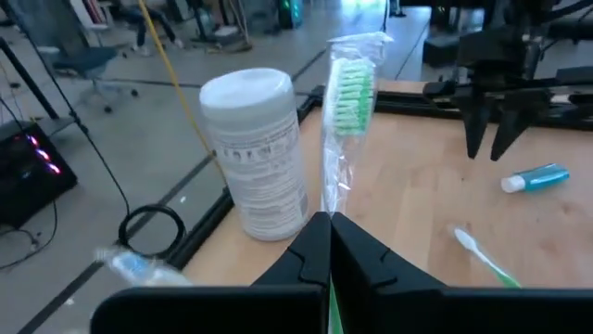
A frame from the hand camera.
Tell me the distance from the viewpoint to the spot at pixel <483, 96>. Reply in plain English. Its depth is about 14.0 inches.
Tell me the distance from the viewpoint to the spot at pixel <132, 49>. Reply in plain English. Its depth is about 164.9 inches.
Tell me the distance from the viewpoint to the spot at pixel <347, 220>. Reply in plain English. Its depth is about 3.9 inches.
